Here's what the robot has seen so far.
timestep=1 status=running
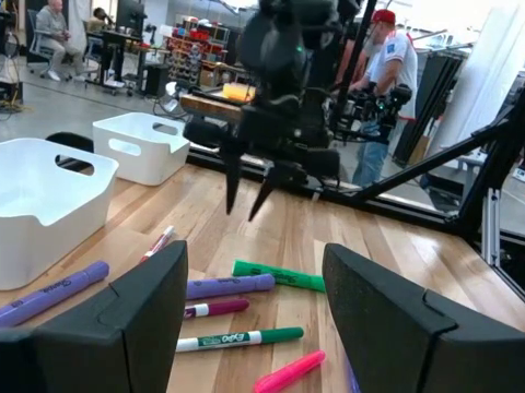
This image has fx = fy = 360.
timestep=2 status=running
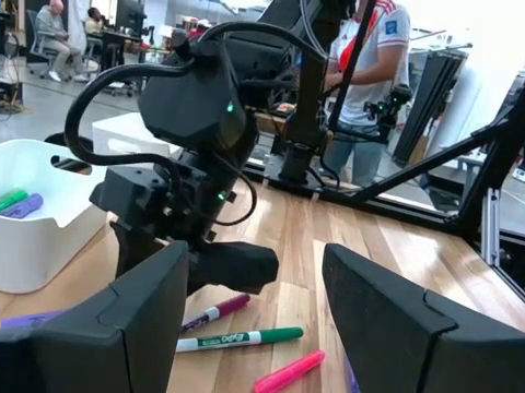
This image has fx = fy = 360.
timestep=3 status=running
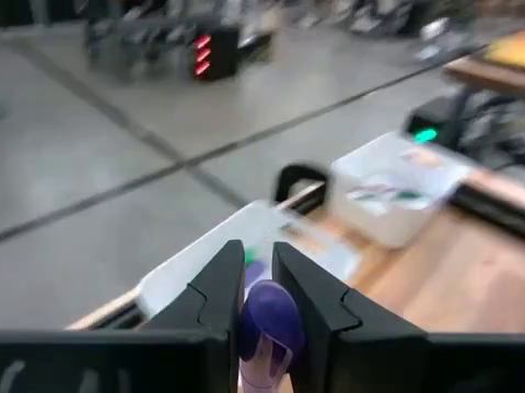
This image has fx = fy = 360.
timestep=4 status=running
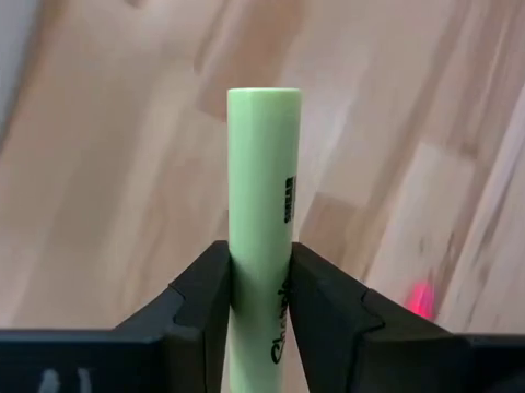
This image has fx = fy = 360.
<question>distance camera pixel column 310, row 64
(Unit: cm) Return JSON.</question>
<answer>{"estimate_cm": 20.9}</answer>
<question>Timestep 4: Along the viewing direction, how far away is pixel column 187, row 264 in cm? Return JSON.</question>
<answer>{"estimate_cm": 19.7}</answer>
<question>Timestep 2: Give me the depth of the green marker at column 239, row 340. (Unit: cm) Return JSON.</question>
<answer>{"estimate_cm": 31.5}</answer>
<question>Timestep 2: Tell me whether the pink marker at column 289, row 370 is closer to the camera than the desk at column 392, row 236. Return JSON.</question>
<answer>{"estimate": true}</answer>
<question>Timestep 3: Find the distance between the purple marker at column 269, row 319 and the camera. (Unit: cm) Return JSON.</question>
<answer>{"estimate_cm": 7.5}</answer>
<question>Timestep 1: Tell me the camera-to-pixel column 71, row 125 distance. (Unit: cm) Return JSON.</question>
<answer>{"estimate_cm": 390.6}</answer>
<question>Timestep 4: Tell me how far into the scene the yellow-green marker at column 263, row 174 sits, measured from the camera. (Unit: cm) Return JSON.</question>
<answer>{"estimate_cm": 8.1}</answer>
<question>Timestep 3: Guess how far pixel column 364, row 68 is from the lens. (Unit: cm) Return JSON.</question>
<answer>{"estimate_cm": 426.9}</answer>
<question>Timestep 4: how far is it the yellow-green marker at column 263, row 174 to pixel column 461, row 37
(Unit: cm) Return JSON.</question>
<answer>{"estimate_cm": 19.6}</answer>
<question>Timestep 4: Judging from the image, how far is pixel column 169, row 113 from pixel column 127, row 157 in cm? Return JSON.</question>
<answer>{"estimate_cm": 3.5}</answer>
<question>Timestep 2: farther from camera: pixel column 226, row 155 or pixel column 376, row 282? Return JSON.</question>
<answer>{"estimate": "pixel column 226, row 155"}</answer>
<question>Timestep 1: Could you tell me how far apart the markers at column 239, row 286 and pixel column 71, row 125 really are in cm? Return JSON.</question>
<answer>{"estimate_cm": 424.5}</answer>
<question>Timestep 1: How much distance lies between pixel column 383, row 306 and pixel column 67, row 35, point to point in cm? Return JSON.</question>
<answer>{"estimate_cm": 527.1}</answer>
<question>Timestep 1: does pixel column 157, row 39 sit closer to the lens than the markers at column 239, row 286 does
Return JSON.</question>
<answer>{"estimate": false}</answer>
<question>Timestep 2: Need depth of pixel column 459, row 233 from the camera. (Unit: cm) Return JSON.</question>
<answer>{"estimate_cm": 75.1}</answer>
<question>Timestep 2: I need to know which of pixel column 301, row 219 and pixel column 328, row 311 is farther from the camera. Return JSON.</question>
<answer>{"estimate": "pixel column 301, row 219"}</answer>
